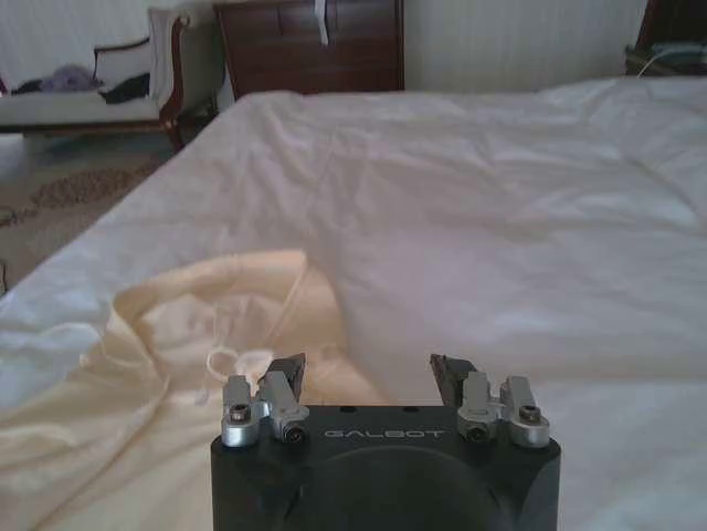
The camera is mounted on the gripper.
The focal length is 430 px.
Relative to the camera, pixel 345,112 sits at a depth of 1.30 meters.
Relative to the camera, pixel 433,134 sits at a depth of 1.08 meters.
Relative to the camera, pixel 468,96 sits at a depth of 1.38 meters.
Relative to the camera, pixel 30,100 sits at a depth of 2.99 meters.
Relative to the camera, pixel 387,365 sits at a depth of 0.47 meters.
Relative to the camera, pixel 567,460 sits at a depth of 0.36 meters.
